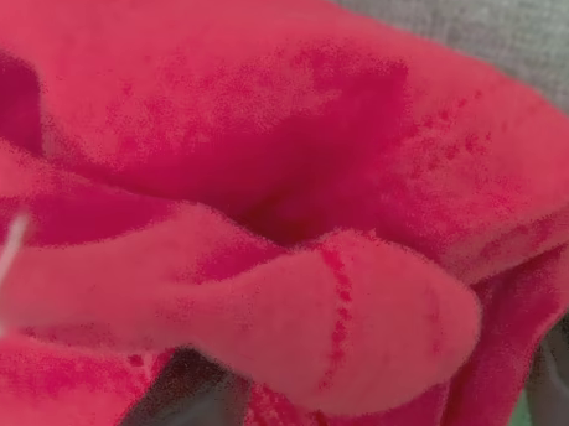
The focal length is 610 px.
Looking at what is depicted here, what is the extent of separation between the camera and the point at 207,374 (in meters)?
0.084

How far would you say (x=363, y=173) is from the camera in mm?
84

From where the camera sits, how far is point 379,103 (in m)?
0.080

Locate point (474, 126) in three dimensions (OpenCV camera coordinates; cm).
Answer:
(2.5, -1.1, 7.7)

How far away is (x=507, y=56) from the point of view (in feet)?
0.262

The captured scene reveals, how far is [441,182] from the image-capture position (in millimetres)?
79

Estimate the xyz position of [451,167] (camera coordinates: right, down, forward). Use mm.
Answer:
(22, -6, 79)

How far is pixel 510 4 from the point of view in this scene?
0.079 m

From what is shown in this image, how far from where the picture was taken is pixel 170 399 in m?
0.081

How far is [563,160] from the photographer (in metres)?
0.075

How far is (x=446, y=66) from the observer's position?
0.252 ft

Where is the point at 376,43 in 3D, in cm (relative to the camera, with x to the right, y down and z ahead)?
(1.2, -2.2, 7.8)
